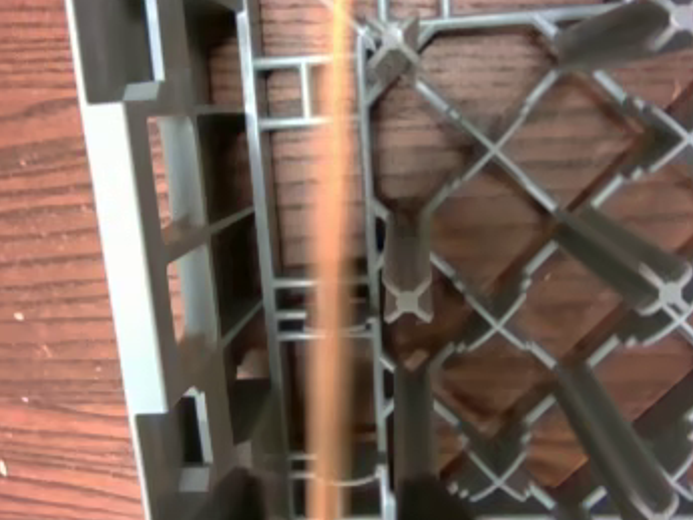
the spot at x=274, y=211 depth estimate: 23.0cm
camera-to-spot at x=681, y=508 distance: 22.9cm
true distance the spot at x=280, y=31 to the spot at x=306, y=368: 11.9cm
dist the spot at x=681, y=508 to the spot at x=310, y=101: 19.2cm
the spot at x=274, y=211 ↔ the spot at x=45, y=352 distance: 11.0cm
